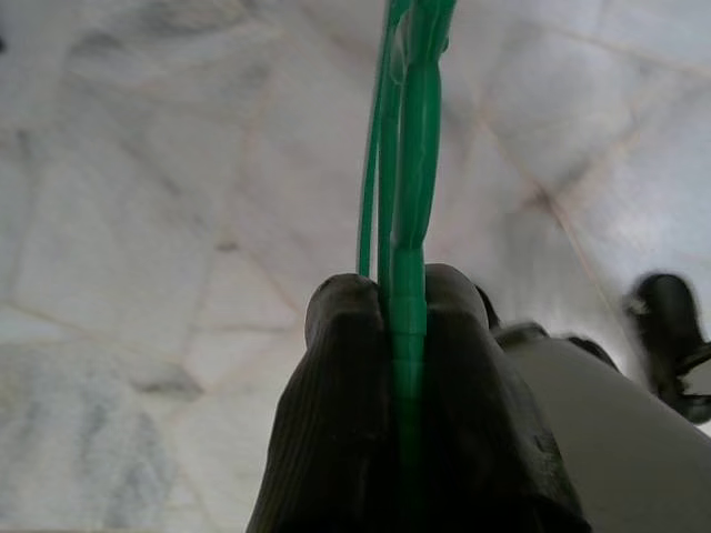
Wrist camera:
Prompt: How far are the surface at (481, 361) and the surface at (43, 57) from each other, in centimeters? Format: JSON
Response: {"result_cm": 103.7}

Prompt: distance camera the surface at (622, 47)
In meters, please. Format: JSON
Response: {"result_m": 0.596}

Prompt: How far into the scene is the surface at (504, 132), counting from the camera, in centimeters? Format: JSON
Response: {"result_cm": 61.2}

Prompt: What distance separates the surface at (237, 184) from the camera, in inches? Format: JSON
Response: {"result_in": 25.9}

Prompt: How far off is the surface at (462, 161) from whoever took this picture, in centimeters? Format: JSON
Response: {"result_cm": 61.8}

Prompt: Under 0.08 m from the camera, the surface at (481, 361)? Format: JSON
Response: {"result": true}

